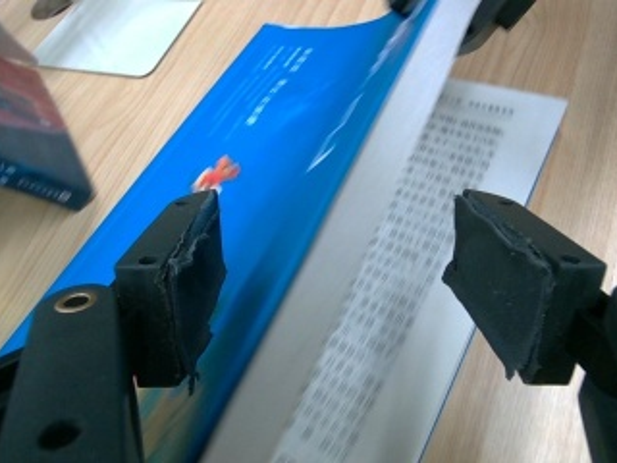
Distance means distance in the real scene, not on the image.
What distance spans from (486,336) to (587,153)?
14.5 cm

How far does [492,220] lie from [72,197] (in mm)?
232

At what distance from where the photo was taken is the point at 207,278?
9.3 cm

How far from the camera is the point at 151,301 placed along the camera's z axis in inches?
2.87

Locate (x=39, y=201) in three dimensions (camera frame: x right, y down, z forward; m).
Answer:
(-0.169, -0.019, 0.262)

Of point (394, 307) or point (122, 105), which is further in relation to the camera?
point (122, 105)

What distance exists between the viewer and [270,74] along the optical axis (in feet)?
0.829

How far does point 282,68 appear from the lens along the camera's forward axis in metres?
0.253

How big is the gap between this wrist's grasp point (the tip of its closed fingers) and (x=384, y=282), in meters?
0.080

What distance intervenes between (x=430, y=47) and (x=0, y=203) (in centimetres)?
27.8

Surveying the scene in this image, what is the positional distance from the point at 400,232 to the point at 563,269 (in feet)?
0.402

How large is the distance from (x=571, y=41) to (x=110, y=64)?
0.304 meters

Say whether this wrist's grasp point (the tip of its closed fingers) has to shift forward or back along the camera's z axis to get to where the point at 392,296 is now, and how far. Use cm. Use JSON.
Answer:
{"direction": "forward", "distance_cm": 7.0}

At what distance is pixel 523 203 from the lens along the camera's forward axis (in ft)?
0.613

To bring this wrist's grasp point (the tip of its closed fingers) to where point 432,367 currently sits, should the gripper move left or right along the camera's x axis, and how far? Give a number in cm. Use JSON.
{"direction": "right", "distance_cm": 3.9}

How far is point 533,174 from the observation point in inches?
7.57

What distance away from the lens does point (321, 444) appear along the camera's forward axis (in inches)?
6.34

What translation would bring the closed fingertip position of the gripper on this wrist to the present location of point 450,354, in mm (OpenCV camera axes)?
(46, 47, 54)

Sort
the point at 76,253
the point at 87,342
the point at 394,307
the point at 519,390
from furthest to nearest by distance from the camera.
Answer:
the point at 76,253
the point at 394,307
the point at 519,390
the point at 87,342

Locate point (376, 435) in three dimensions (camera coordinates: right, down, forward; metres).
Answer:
(0.026, 0.077, 0.158)

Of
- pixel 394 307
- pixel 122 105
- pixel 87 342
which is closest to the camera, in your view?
pixel 87 342

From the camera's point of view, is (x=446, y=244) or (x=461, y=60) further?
(x=461, y=60)

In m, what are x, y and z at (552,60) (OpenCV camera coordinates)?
(0.130, -0.091, 0.221)

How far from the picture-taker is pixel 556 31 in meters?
0.230

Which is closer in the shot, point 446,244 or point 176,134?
point 446,244

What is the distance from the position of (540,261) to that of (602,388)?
0.90 inches

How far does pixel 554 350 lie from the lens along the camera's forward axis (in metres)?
0.078
